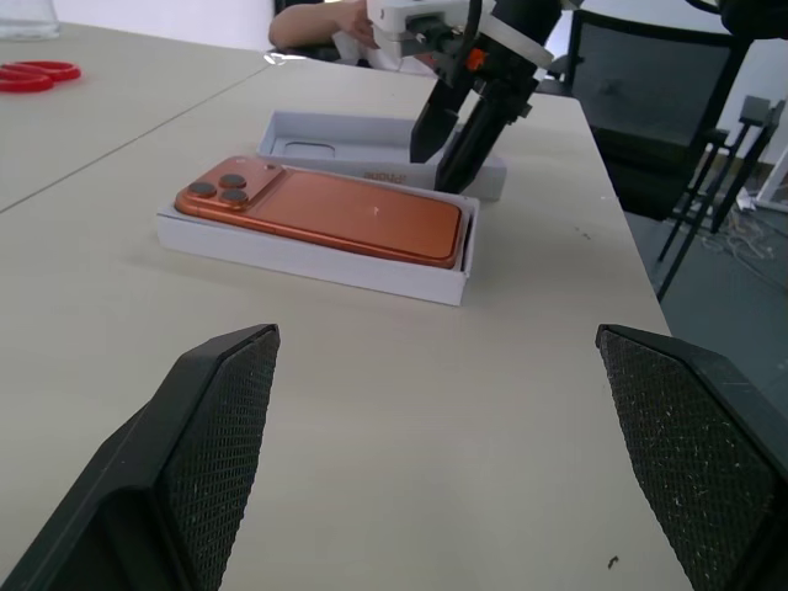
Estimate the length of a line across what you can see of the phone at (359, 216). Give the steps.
True size ≈ 14.9 cm
Opposite edges: (197, 181), (459, 239)
Size in pixels = √((459 − 197)² + (239 − 181)²) = 268 px
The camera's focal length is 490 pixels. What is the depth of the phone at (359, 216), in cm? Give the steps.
Depth = focal length × true size ÷ size in pixels = 490 × 14.9 ÷ 268 = 27.2 cm
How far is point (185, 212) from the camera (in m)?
0.26
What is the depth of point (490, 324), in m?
0.24
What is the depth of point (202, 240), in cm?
26.2
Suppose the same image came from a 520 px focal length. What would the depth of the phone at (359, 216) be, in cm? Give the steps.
Depth = focal length × true size ÷ size in pixels = 520 × 14.9 ÷ 268 = 28.9 cm
